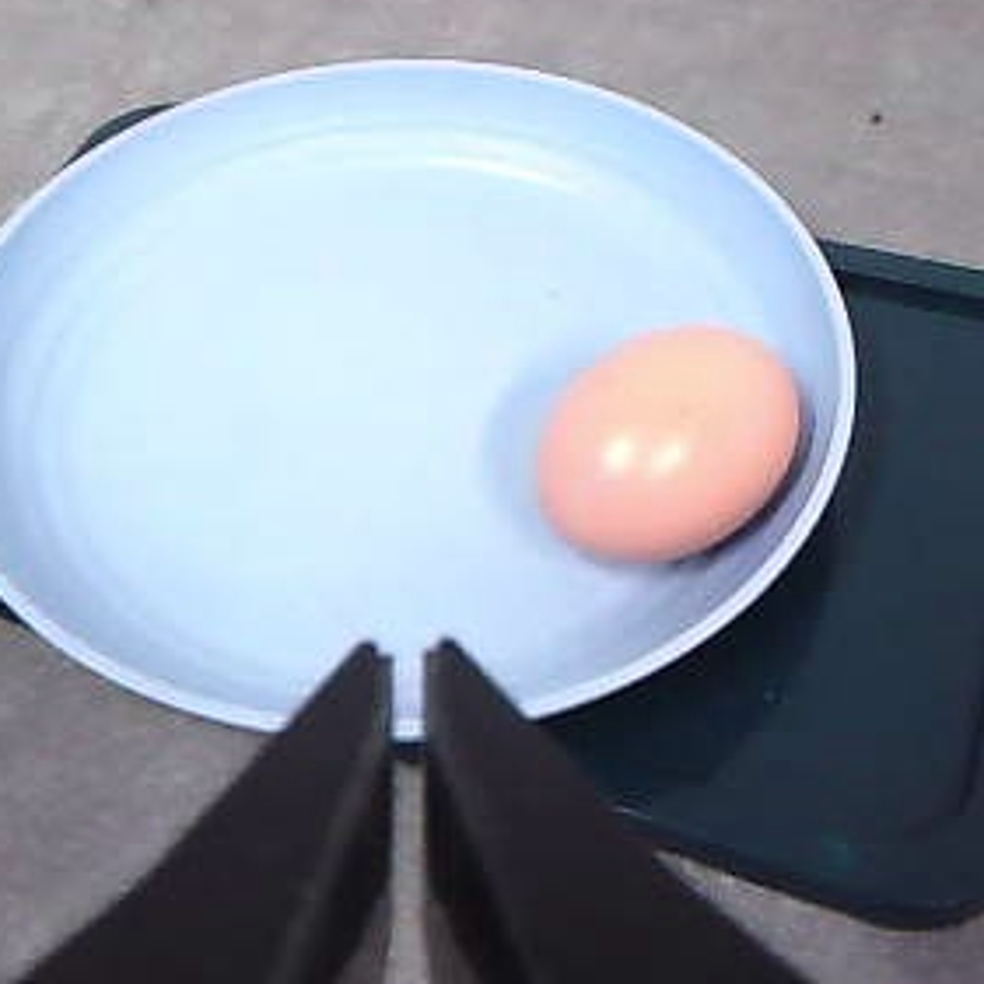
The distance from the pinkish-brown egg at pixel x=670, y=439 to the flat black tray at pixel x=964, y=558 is 7 cm.
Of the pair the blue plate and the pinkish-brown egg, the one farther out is the blue plate.
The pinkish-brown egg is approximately 5 cm in width.
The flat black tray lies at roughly 32 cm from the camera.
